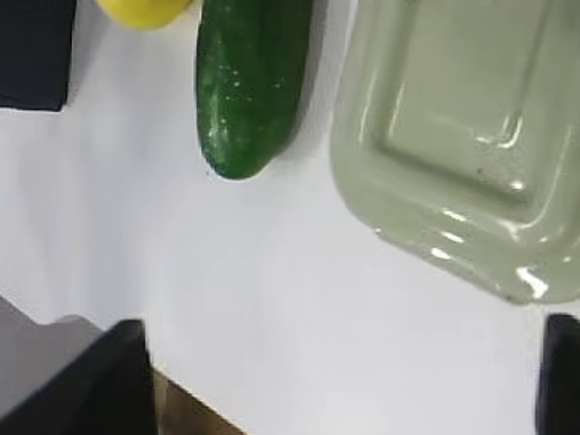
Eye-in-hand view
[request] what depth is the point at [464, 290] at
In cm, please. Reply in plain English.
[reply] From where the picture was taken, the point at [464, 290] is about 26.6 cm away.
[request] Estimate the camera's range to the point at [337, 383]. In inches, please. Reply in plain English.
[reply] Along the camera's viewing axis, the point at [337, 383] is 12.3 in out.
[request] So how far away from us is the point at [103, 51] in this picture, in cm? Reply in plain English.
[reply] The depth of the point at [103, 51] is 45.3 cm.
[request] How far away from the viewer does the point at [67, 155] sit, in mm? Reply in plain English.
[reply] From where the picture was taken, the point at [67, 155] is about 488 mm away.
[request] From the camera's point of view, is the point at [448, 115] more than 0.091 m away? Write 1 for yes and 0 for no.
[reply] 1
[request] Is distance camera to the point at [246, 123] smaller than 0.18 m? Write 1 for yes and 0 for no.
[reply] 0
